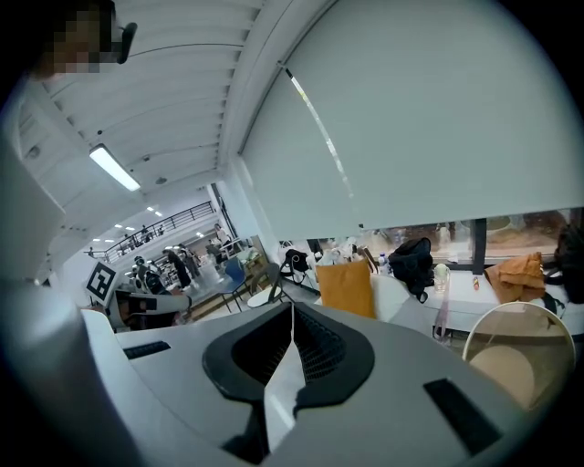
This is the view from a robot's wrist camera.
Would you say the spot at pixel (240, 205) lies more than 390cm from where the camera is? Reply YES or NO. NO
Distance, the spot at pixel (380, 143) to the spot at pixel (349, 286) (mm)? 949mm
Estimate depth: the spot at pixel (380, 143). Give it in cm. 70.1cm
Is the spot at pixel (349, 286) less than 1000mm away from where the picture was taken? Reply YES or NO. YES
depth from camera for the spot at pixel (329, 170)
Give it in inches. 42.9in
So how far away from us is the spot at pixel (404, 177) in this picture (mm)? 680mm
